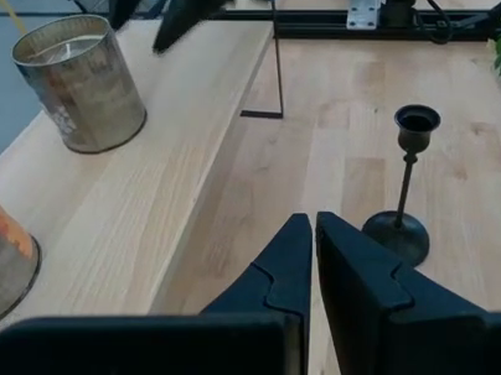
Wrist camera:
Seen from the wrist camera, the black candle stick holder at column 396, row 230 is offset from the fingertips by 0.116m right.
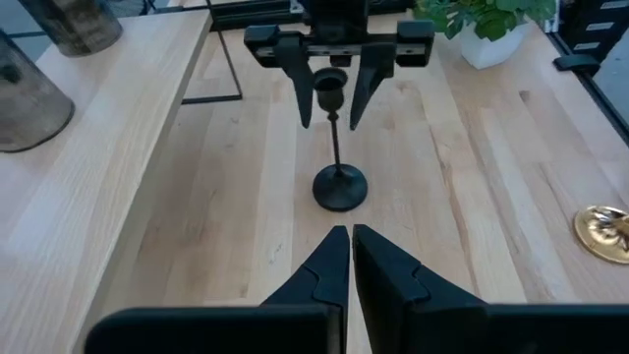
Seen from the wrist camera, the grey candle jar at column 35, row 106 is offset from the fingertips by 0.257m left.
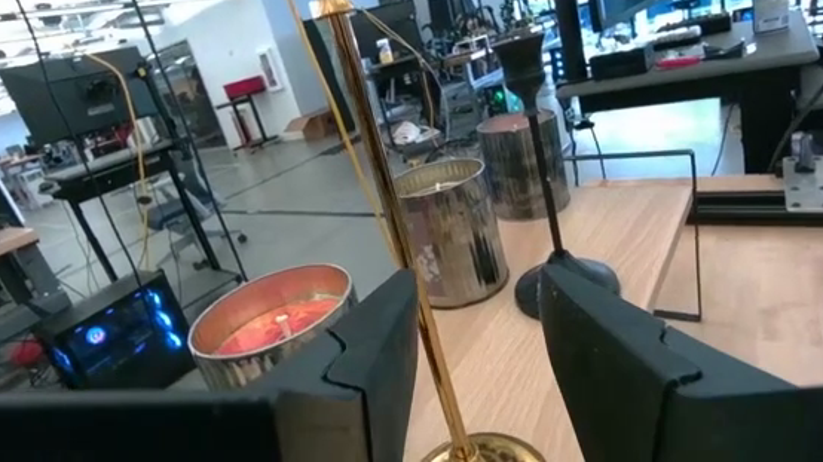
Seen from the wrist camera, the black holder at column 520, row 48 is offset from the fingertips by 0.040m right.
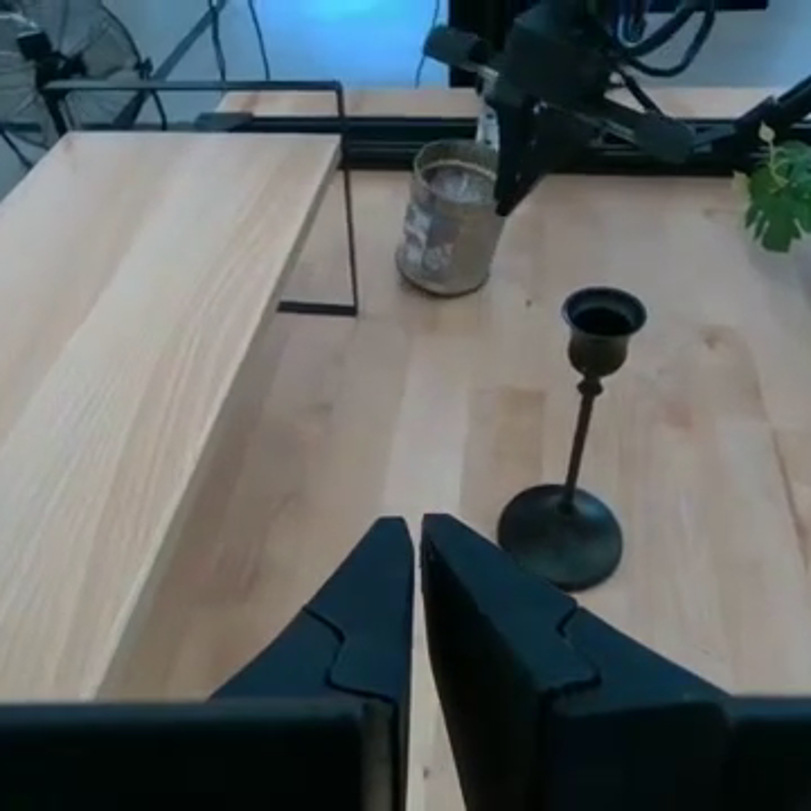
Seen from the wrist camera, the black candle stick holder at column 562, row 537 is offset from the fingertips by 0.113m right.
